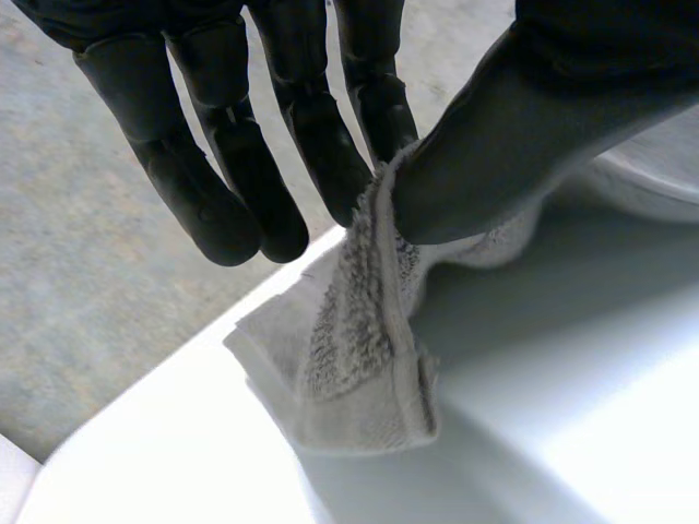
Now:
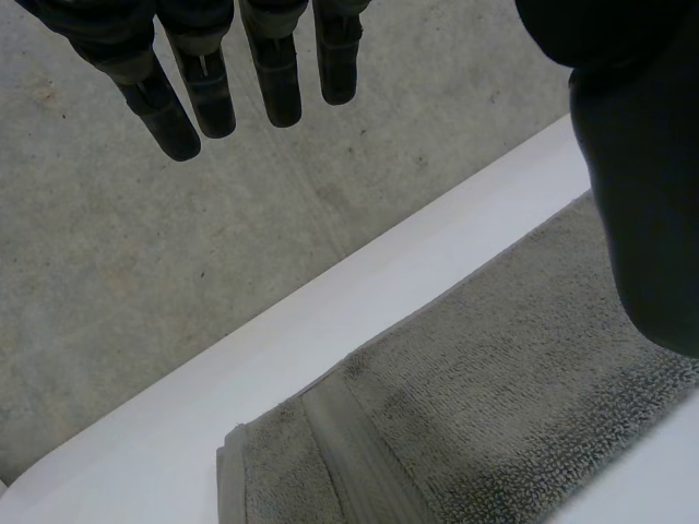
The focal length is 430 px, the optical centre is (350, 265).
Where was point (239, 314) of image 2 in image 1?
[258, 271]
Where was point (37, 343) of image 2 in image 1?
[49, 318]
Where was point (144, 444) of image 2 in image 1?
[181, 415]
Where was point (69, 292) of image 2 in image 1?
[74, 261]
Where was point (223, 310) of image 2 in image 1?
[240, 268]
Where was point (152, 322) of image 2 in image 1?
[167, 286]
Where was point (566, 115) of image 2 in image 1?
hidden
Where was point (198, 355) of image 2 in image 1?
[219, 317]
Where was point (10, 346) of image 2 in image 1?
[21, 324]
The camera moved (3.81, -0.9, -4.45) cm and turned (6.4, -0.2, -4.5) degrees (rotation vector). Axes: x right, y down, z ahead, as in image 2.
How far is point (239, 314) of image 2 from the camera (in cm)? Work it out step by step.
In image 1: (258, 271)
Lens distortion: small
With the camera's turn undone = (258, 271) rotated by (-6.4, 0.2, 4.5) degrees = (257, 312)
Parallax in x = 257 - 239 = 18 px
Pixels from centre = 257 - 350 = -93 px
Depth = (focal length × move right - pixels from centre × move ahead) / parallax = (430 × 3.81 - (-93) × (-4.45)) / 18 = (1638.3 - 413.85) / 18 = 1224.45 / 18 = 68.0 cm
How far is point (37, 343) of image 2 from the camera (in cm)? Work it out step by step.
In image 1: (49, 318)
Lens distortion: small
With the camera's turn undone = (49, 318) rotated by (-6.4, 0.2, 4.5) degrees = (41, 343)
Parallax in x = 41 - 37 = 4 px, too small to triangulate
Estimated depth ≈ 57.5 cm
